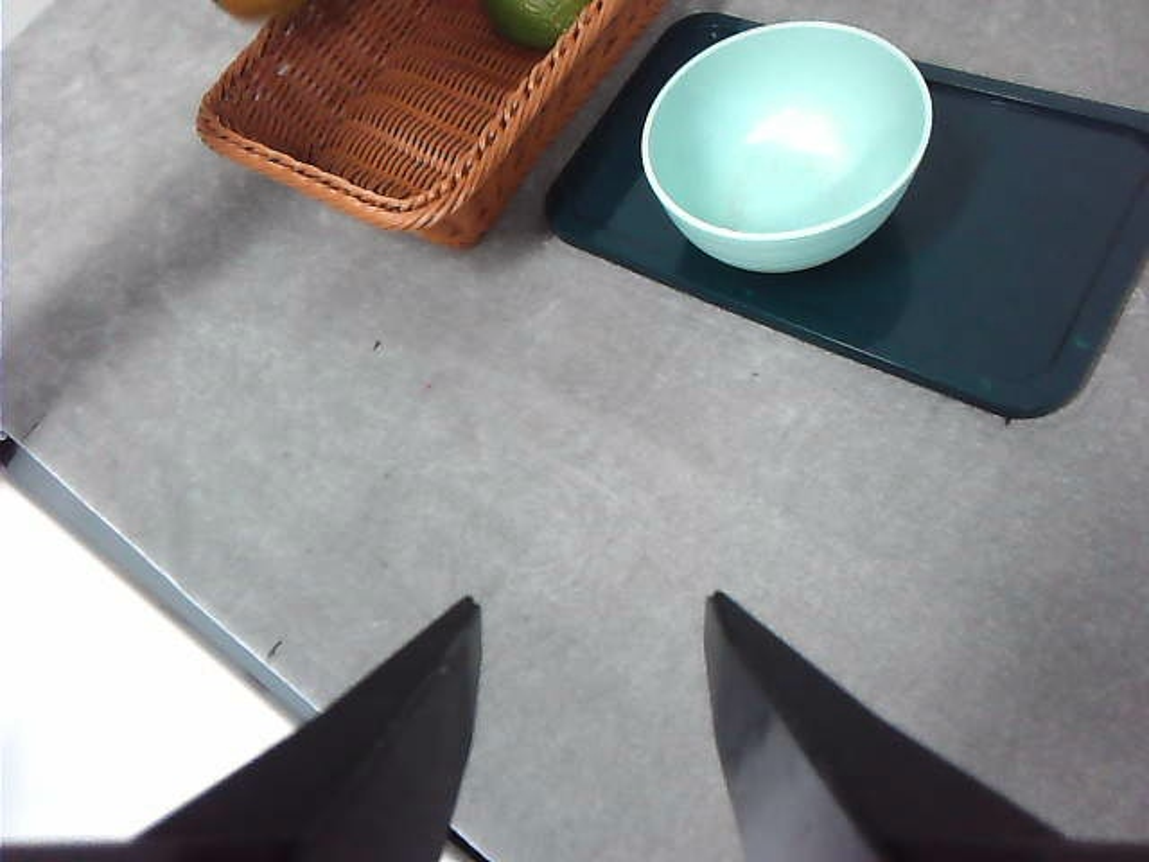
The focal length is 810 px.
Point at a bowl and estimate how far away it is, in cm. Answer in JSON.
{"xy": [789, 146], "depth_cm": 40.1}
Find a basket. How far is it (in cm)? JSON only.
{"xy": [386, 126], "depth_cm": 48.6}
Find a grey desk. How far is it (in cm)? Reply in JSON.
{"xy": [541, 451], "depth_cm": 37.6}
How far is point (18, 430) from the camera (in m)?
0.465
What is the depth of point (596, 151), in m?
0.444
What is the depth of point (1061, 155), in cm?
37.2
